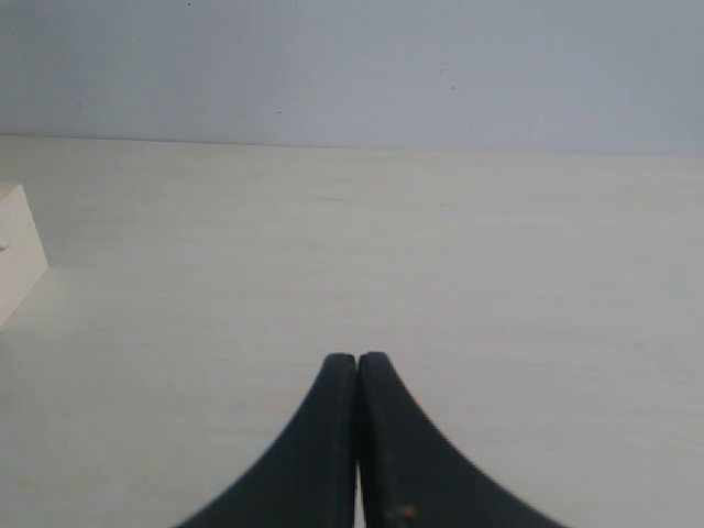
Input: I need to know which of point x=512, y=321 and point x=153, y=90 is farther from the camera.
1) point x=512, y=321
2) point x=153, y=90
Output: 2
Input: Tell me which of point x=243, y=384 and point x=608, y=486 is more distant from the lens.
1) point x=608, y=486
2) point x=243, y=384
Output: 2
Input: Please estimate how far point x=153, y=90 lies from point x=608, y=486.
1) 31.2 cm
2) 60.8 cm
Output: 2
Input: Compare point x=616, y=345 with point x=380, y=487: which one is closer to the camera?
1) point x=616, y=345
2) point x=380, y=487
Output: 2
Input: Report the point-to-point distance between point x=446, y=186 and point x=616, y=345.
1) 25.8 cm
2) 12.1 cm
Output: 1
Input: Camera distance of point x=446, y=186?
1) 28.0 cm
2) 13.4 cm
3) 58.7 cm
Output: 3
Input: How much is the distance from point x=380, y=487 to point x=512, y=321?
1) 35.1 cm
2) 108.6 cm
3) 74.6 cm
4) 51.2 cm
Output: 1
